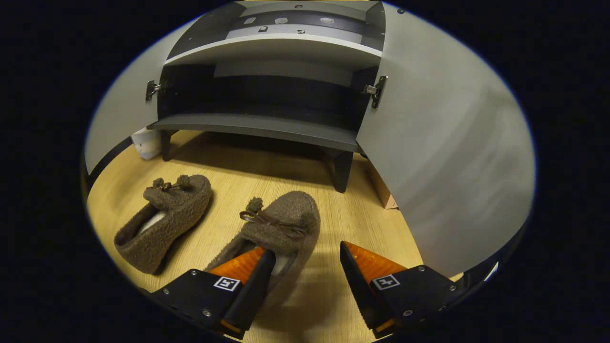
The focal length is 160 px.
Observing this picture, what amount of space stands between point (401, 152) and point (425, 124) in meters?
0.044

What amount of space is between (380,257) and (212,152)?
0.442m

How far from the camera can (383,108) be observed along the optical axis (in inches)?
6.43

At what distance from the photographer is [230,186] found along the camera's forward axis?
278 millimetres

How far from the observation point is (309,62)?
35.9cm

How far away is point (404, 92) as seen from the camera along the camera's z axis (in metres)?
0.117

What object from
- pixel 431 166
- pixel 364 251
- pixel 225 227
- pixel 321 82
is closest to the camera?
pixel 431 166

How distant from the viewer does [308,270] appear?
0.569 ft

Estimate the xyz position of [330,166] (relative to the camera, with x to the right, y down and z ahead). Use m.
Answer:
(0.068, -0.028, 0.410)

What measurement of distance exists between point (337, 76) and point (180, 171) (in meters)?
0.556

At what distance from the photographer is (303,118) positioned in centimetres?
30.3

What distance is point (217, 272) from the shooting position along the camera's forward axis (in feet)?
0.235

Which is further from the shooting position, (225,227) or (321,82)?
(321,82)

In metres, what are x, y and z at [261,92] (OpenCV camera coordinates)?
(-0.148, -0.320, 0.430)

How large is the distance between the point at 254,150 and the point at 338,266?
0.378m

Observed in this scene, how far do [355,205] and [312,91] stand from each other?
0.418 meters

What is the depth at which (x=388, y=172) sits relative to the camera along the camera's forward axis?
0.494 ft

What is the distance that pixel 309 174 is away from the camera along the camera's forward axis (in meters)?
0.362

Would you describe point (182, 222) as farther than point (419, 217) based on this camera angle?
Yes

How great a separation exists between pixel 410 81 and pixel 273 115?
0.864 ft

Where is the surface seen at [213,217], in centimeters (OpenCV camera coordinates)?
(-15.5, 8.1, 21.1)

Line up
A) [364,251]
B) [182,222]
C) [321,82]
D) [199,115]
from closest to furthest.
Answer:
[364,251]
[182,222]
[199,115]
[321,82]

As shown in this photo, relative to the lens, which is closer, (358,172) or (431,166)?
(431,166)
